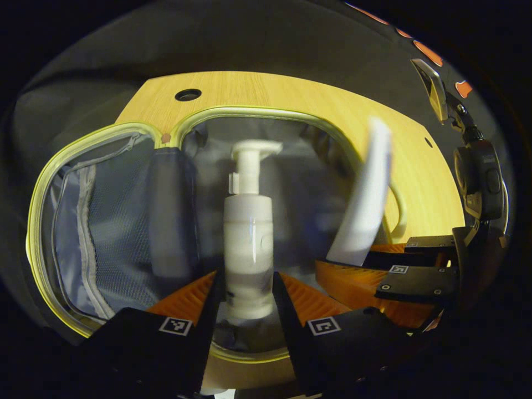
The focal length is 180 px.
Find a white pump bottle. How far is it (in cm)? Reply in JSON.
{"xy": [248, 205], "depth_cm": 13.5}
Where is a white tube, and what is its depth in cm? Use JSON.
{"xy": [359, 228], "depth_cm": 12.8}
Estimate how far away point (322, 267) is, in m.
0.137
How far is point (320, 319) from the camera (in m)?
0.067
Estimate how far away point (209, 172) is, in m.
0.222
